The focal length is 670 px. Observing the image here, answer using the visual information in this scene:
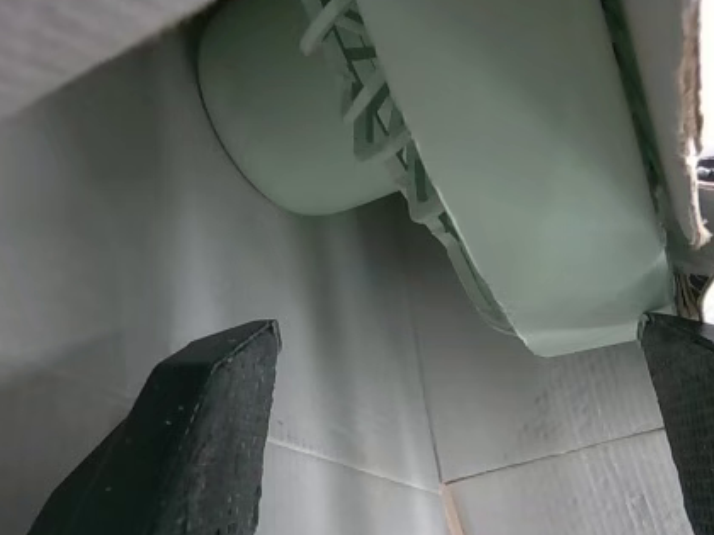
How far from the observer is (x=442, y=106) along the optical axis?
0.08m

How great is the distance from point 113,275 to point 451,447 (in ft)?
0.45

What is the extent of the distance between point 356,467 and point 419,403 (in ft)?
0.18

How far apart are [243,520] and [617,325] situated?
0.06m

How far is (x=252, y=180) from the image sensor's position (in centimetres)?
15.1

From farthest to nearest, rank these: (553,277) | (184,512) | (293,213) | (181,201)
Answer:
1. (293,213)
2. (181,201)
3. (553,277)
4. (184,512)

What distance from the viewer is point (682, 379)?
0.08 meters

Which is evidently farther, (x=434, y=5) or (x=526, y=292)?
(x=526, y=292)

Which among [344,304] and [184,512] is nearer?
[184,512]

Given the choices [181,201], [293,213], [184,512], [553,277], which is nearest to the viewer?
[184,512]

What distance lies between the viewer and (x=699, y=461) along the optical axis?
0.08 metres

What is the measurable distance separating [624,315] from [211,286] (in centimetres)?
7.1

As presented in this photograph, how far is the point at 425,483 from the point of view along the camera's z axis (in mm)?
195

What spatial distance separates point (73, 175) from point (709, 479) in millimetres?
95

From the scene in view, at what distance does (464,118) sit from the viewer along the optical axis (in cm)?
7.6

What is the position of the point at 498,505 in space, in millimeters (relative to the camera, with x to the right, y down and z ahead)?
(43, 72, 196)

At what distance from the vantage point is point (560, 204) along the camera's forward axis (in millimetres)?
82

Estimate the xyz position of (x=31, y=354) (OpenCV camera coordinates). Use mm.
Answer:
(-38, 10, 82)

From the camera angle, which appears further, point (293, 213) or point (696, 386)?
point (293, 213)

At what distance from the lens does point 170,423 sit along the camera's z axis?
74mm

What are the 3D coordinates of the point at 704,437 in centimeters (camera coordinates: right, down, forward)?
(4.3, 2.1, 7.7)

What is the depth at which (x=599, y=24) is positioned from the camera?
6.6 centimetres

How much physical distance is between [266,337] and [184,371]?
0.072 ft
